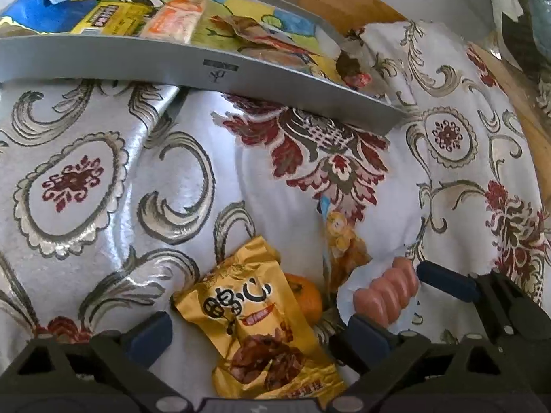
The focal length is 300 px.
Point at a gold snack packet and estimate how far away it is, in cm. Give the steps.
Location: (257, 327)
Endpoints: (218, 359), (303, 314)
Apparent size = sqrt((303 - 218)^2 + (359 - 314)^2) = 96 px
Physical size ≈ 5.0 cm
Depth = focal length * physical size / apparent size = 300 * 5.0 / 96 = 15.6 cm
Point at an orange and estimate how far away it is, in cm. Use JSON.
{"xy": [306, 297], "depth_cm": 16.6}
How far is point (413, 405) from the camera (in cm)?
5.4
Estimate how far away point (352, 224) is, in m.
0.208
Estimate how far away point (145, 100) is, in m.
0.168
